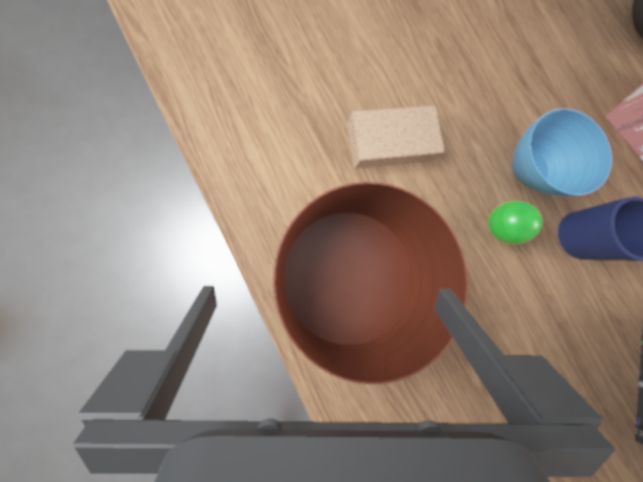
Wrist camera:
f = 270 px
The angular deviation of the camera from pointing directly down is 11°.
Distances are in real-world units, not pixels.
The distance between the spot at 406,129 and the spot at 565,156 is 17 cm.
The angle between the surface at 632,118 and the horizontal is 90°.
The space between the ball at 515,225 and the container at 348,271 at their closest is 8 cm.
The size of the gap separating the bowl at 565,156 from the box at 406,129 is 7 cm.
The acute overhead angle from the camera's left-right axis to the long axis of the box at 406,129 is 8°.
